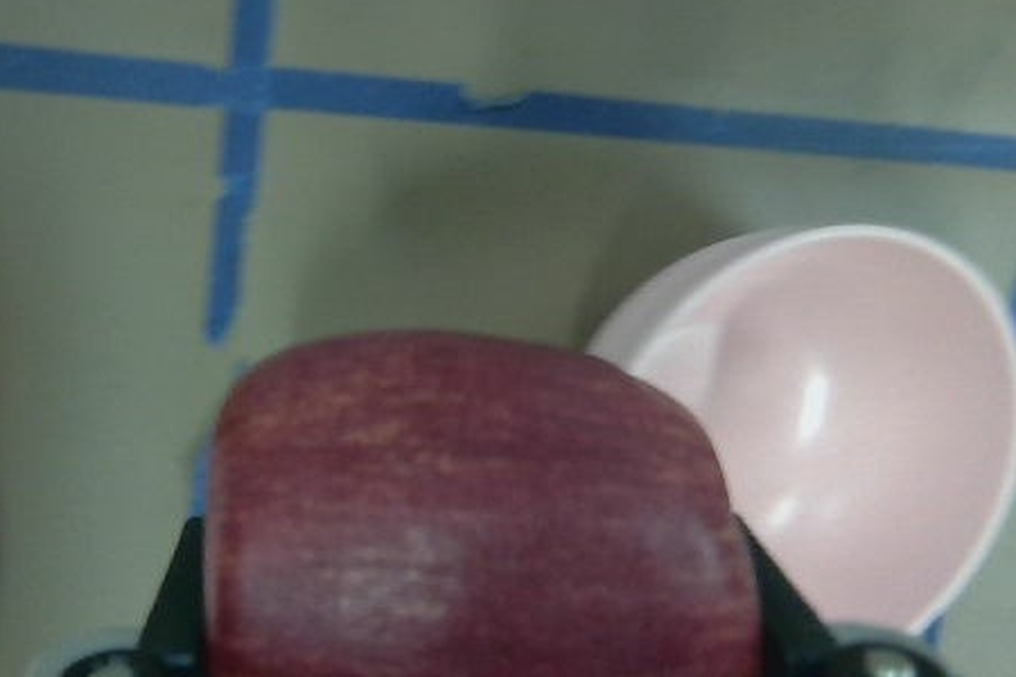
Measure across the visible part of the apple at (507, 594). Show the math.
Physical size ≈ 6.4 cm
Endpoints: (206, 594), (755, 594)
Apparent size = 755 - 206 = 549 px
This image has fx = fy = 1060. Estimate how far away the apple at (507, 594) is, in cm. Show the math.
Distance from the camera = focal length · physical size / apparent size = 1060 · 6.4 / 549 = 12.4 cm
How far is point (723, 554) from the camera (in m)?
0.128
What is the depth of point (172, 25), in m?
0.239
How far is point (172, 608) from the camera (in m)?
0.123
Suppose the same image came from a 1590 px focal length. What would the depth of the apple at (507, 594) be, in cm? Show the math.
Distance from the camera = focal length · physical size / apparent size = 1590 · 6.4 / 549 = 18.5 cm
